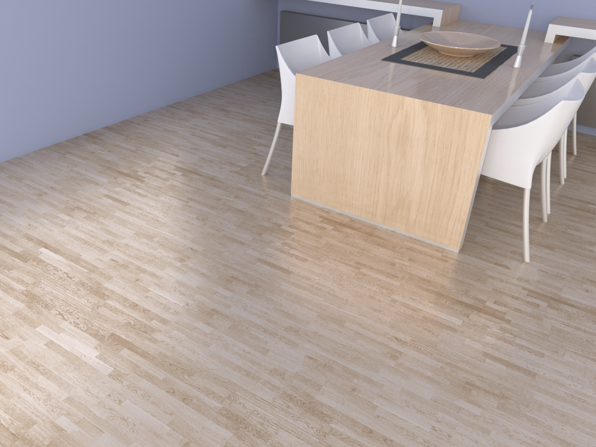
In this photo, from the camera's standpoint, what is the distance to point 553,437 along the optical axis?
5.50 feet

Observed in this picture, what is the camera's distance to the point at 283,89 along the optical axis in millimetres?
2939

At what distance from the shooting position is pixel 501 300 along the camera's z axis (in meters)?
2.28

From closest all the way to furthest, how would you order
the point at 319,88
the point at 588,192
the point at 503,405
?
1. the point at 503,405
2. the point at 319,88
3. the point at 588,192

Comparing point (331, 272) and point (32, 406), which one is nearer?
point (32, 406)

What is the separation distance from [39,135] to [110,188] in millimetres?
829

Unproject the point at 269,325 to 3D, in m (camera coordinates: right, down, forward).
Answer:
(-0.12, 0.41, 2.08)

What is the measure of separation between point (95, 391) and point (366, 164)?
1.63 meters

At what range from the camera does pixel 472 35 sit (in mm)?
3340

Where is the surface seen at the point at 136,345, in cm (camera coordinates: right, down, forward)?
(-61, 46, 195)

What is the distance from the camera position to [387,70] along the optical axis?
2.79m

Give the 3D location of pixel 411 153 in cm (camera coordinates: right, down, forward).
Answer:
(55, -34, 249)

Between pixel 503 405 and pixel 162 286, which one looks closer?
pixel 503 405

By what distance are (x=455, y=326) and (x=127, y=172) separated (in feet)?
7.05

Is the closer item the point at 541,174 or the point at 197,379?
the point at 197,379

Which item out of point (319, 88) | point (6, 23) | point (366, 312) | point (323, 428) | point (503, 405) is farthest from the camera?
point (6, 23)

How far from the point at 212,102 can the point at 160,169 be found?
1.36 m

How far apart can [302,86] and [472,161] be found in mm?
938

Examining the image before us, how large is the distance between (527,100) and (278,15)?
3152 mm

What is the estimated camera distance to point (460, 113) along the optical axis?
2288 mm

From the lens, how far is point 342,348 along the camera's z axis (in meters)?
1.98

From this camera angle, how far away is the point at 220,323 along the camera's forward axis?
6.80 ft

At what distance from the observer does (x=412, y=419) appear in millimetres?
1714
